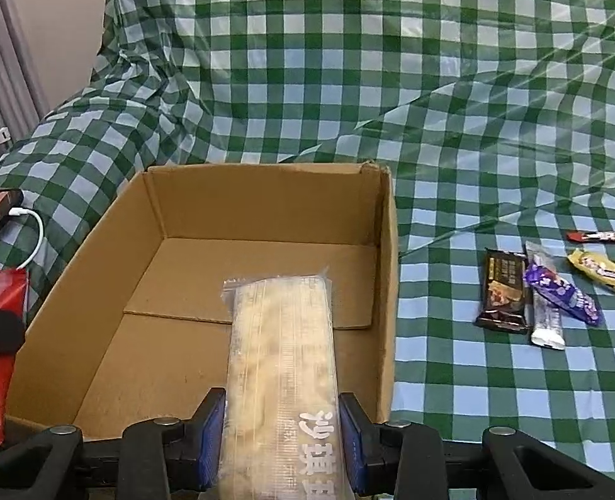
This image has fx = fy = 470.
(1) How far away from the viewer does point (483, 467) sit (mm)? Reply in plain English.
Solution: 81 millimetres or so.
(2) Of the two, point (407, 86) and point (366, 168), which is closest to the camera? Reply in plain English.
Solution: Point (366, 168) sits closer.
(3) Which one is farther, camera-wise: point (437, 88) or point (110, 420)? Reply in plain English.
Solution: Point (437, 88) is further away.
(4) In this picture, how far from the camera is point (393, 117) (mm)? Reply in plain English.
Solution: Its depth is about 649 millimetres.
